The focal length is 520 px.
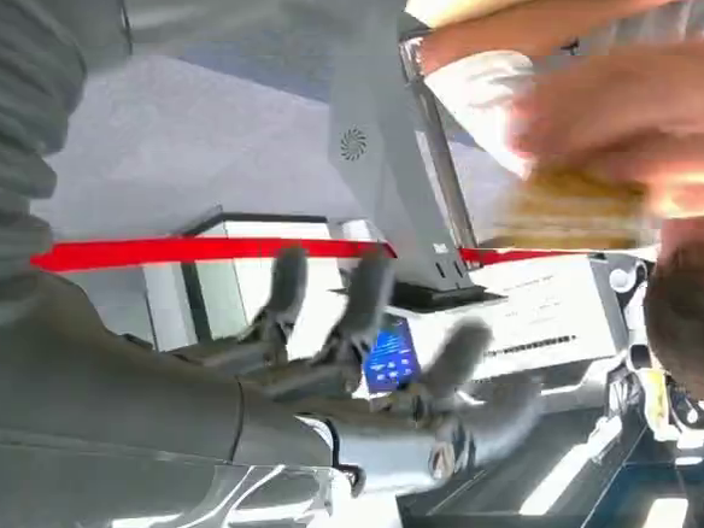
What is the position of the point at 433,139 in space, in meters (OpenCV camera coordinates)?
(0.307, -0.464, 1.926)

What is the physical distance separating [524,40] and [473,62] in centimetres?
5.9

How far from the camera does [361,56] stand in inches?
56.78

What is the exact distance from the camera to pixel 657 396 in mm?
1785

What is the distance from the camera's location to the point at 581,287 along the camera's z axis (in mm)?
5924

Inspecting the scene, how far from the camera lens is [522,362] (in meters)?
6.52

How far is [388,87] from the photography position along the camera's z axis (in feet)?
4.91

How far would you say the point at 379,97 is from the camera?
1440 millimetres

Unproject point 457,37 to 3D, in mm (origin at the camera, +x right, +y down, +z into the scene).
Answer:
(113, -240, 547)

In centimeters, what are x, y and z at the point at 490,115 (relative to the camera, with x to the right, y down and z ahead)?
(15.1, -16.2, 55.6)

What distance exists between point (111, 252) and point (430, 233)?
0.79m

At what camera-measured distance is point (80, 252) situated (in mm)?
895

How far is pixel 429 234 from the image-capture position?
139.9 cm

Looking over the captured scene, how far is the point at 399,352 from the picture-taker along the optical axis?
6717 mm
